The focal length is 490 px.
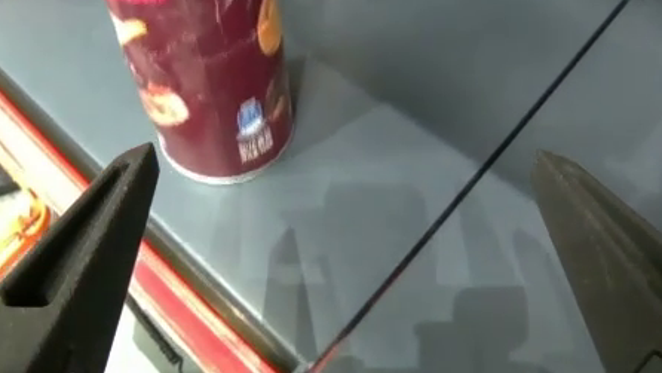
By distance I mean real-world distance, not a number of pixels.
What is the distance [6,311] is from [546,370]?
0.661ft

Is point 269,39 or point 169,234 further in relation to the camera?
point 169,234

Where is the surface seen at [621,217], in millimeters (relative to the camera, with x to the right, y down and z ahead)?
(55, 6, 95)

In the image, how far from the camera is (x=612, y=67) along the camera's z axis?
277mm

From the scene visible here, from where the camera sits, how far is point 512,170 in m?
0.249

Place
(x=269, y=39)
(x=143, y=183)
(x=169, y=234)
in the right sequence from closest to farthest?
1. (x=143, y=183)
2. (x=269, y=39)
3. (x=169, y=234)

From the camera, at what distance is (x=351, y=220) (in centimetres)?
23.6

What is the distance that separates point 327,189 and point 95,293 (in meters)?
0.165

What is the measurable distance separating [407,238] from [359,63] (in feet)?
0.359

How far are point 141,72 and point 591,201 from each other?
14.6 cm

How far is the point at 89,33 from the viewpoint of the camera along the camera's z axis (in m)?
0.283

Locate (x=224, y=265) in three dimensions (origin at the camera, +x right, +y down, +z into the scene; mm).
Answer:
(-49, 36, 222)

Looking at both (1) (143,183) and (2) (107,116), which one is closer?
(1) (143,183)

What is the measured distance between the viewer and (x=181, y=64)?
160mm

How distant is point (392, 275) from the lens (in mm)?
224

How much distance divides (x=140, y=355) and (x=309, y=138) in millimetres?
950

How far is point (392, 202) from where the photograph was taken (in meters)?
0.240

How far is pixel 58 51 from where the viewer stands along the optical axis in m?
0.275

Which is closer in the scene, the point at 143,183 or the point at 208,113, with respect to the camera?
the point at 143,183

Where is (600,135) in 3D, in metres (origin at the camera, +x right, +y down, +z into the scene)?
(0.142, -0.027, 0.259)

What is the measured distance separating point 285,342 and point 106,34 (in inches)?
8.21

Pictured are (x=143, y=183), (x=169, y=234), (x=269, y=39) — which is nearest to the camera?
(x=143, y=183)

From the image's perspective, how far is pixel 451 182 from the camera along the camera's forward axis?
24.6 centimetres
